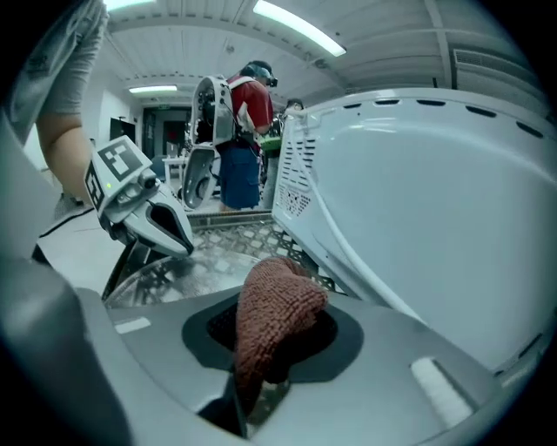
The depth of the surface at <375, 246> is 9.7 cm.
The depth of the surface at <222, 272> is 19.0 cm.
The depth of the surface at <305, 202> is 21.5 cm.
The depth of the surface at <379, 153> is 8.4 cm.
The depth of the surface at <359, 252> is 11.0 cm.
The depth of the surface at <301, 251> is 27.8 cm.
